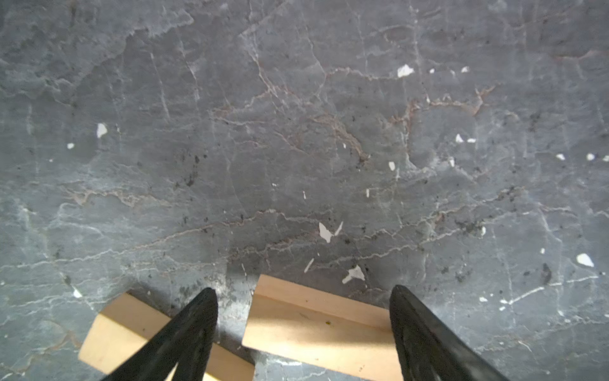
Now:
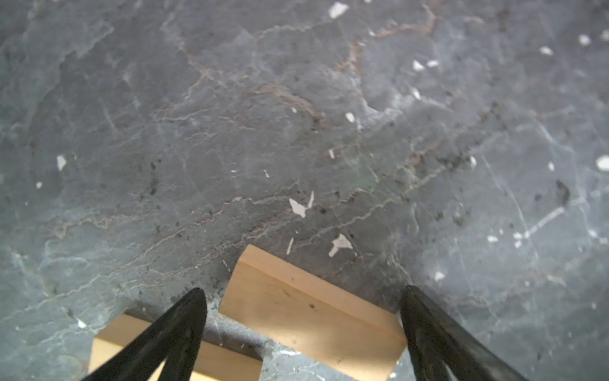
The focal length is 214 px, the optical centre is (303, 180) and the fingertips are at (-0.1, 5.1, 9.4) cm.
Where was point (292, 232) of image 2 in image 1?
[314, 253]
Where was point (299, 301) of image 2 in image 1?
[315, 321]
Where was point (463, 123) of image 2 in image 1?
[484, 197]
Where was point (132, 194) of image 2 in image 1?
[168, 180]
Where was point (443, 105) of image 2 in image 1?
[471, 177]
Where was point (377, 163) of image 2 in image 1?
[405, 212]
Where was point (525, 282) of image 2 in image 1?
[500, 342]
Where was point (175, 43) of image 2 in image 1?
[251, 53]
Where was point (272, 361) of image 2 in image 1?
[264, 368]
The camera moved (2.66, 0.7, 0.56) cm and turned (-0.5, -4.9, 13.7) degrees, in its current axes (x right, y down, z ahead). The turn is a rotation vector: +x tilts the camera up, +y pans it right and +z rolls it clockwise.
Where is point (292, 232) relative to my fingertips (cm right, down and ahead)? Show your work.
In image 1: (314, 253)
Lens distortion: small
Corrected for the turn = (314, 253) rotated by (0.5, 4.9, -13.7) degrees = (349, 245)
Shift in x = 349 - 292 = 57 px
Pixels from centre = 349 - 303 = 46 px
Depth = (focal length * move right - pixels from centre * move ahead) / shift = (214 * 2.66 - 46 * 0.56) / 57 = (569.24 - 25.76) / 57 = 543.48 / 57 = 9.5 cm
Right of the camera ≈ -0.5 cm
Down from the camera ≈ 2.1 cm
From the fingertips = (right, down, depth) - fingertips = (-0.5, 2.1, 9.5) - (-0.1, 5.1, 9.4) = (-0.4, -3.0, 0.1) cm
Is that point where the fingertips would close? no
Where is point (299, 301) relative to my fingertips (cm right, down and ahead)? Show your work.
In image 1: (315, 321)
Lens distortion: small
Corrected for the turn = (315, 321) rotated by (0.5, 4.9, -13.7) degrees = (367, 311)
Shift in x = 367 - 299 = 68 px
Pixels from centre = 367 - 303 = 64 px
Depth = (focal length * move right - pixels from centre * move ahead) / shift = (214 * 2.66 - 64 * 0.56) / 68 = (569.24 - 35.84) / 68 = 533.4 / 68 = 7.8 cm
Right of the camera ≈ -0.2 cm
Down from the camera ≈ 4.1 cm
From the fingertips = (right, down, depth) - fingertips = (-0.2, 4.1, 7.8) - (-0.1, 5.1, 9.4) = (-0.1, -1.0, -1.6) cm
Is that point where the fingertips would close? maybe
